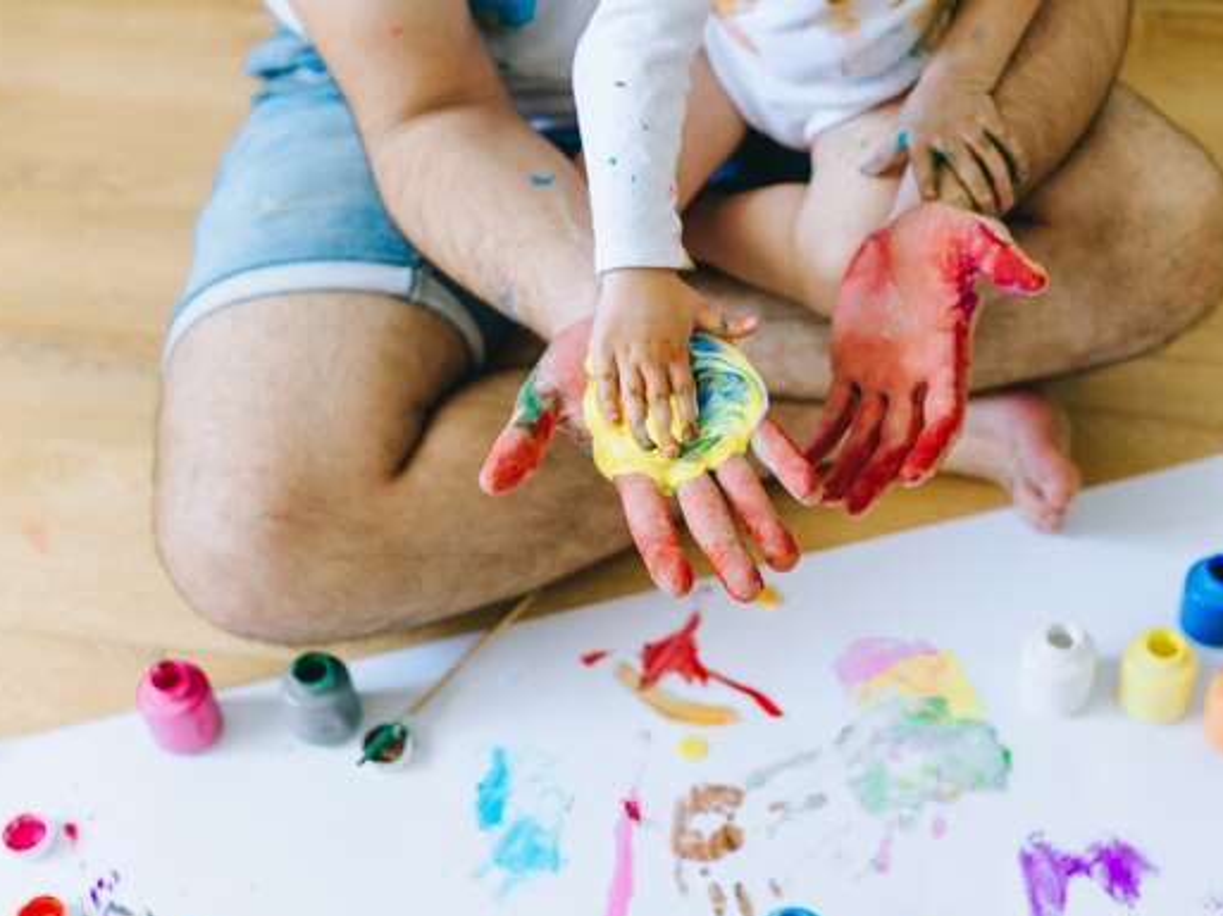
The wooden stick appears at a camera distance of 148 centimeters.
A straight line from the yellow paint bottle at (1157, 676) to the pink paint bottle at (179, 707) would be 50 centimeters long.
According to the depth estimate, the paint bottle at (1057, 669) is 139 centimeters from the camera.
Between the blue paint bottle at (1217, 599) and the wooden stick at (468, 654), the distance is 40 centimeters.
